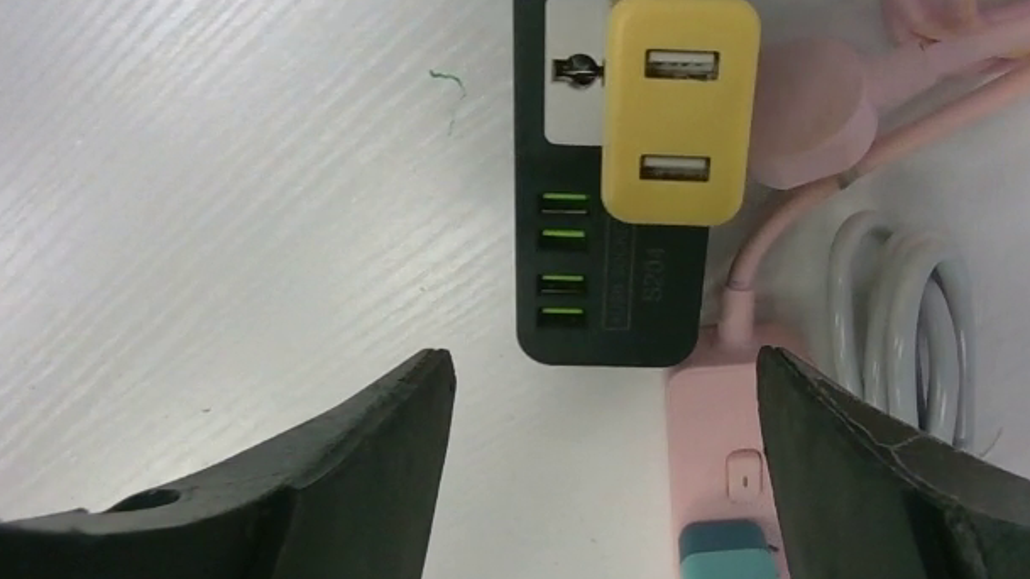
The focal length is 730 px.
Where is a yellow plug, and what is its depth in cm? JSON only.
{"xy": [684, 29], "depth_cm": 12.0}
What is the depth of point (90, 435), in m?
0.242
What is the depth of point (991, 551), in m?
0.057
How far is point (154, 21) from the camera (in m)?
0.189
